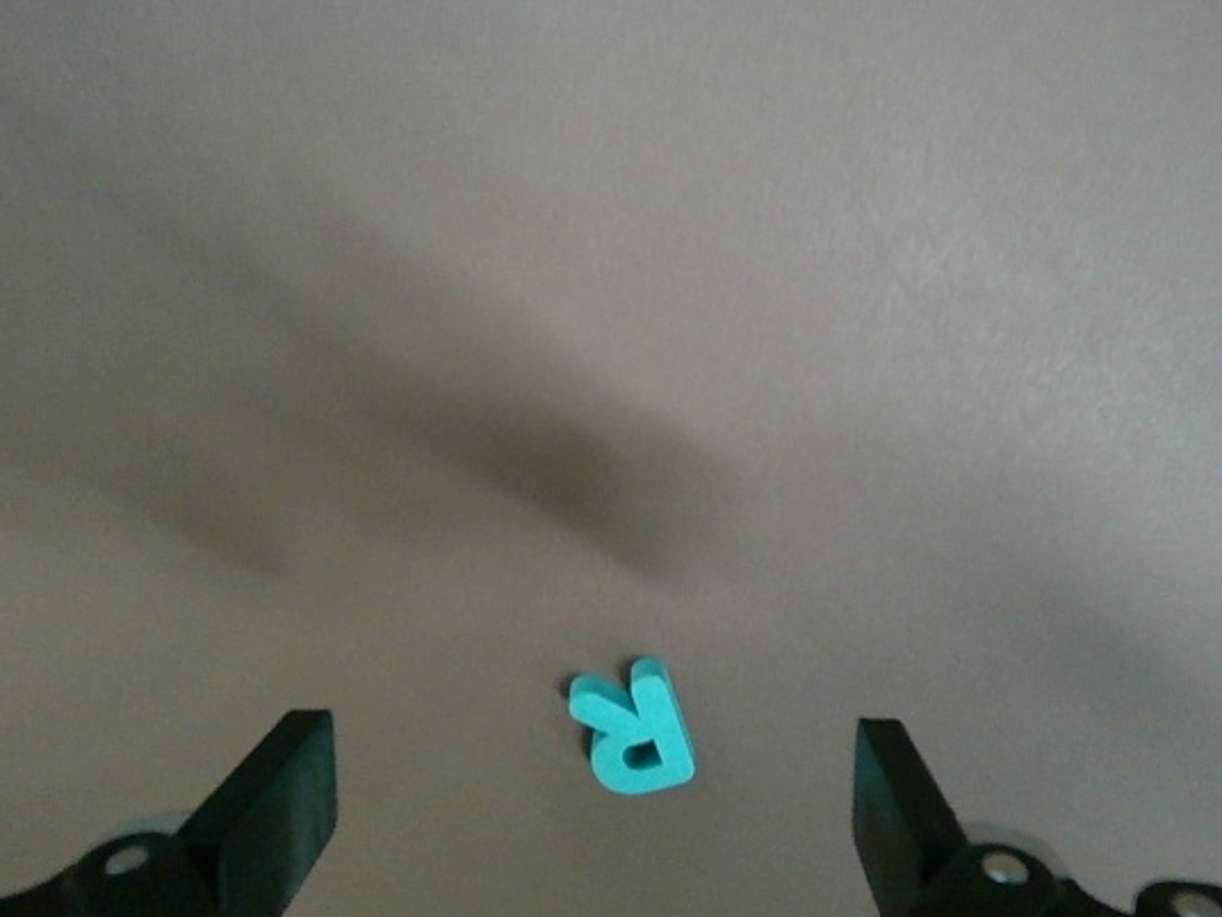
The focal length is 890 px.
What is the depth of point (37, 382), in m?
0.197
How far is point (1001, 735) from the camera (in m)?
0.234
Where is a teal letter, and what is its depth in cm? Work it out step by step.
Position in the image: (641, 753)
Opposite edges: (617, 687), (651, 789)
Size in the image = sqrt((651 - 617)^2 + (789 - 687)^2) = 108 px
Real size ≈ 2.9 cm
Distance = focal length * real size / size in the image = 890 * 2.9 / 108 = 23.9 cm
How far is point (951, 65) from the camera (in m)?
0.183
